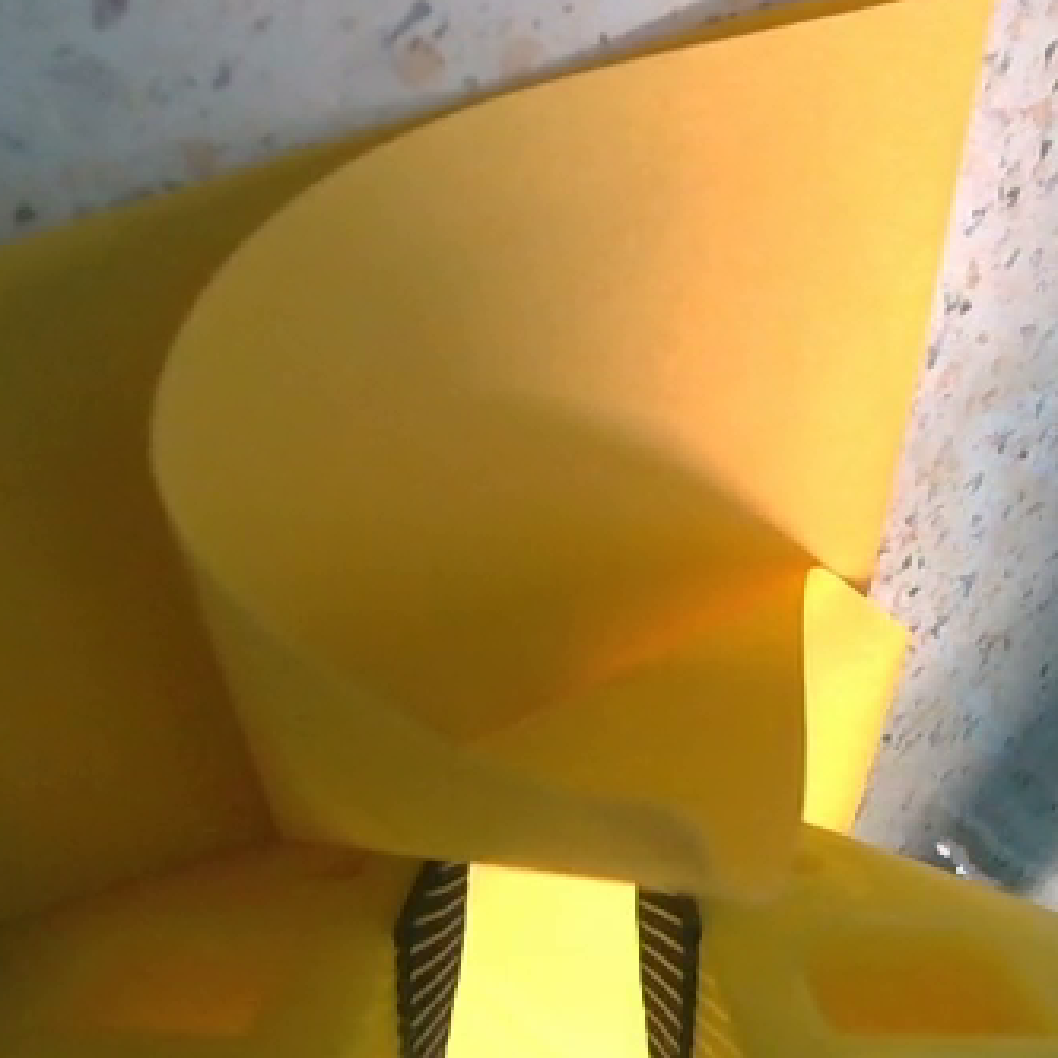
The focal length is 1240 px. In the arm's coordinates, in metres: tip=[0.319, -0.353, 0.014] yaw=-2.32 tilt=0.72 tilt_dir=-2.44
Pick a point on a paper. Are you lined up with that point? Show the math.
Paper: at (535, 395)
Spot straight below the gripper: (513, 823)
Offset right in the picture ~ 0.003 m
Offset up in the picture ~ 0.038 m
Picture right, in the arm's axes = (cos(yaw), sin(yaw)) = (cos(-2.32), sin(-2.32)) = (-0.681, -0.732)
Picture up, in the arm's axes = (-sin(yaw), cos(yaw)) = (0.732, -0.681)
Move = offset right * picture right + offset up * picture up = 0.003 * (-0.681, -0.732) + 0.038 * (0.732, -0.681) = (0.026, -0.028) m
Goal = tip + move = (0.319, -0.353) + (0.026, -0.028) = (0.345, -0.381) m
Length of the move = sqrt(0.026**2 + (-0.028)**2) = 0.038 m
Lined up (within 0.02 m)? 0.038 >= 0.02, so no
